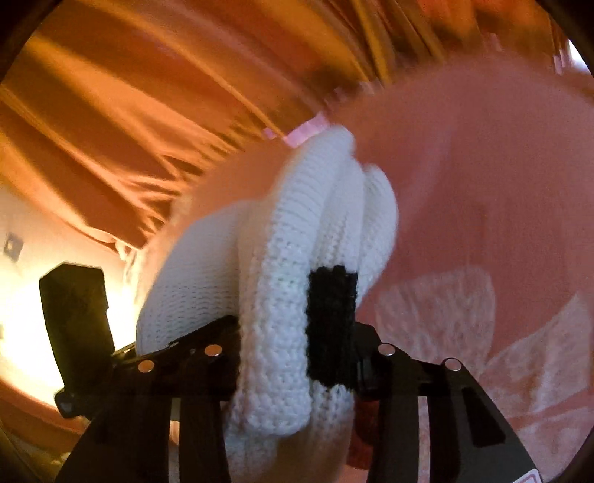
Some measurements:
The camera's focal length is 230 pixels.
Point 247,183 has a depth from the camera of 470 mm.
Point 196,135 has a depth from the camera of 467 mm.
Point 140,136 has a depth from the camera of 420 mm.
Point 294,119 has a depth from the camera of 391 mm.
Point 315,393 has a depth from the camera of 64 mm.
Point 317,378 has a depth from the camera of 66 mm.
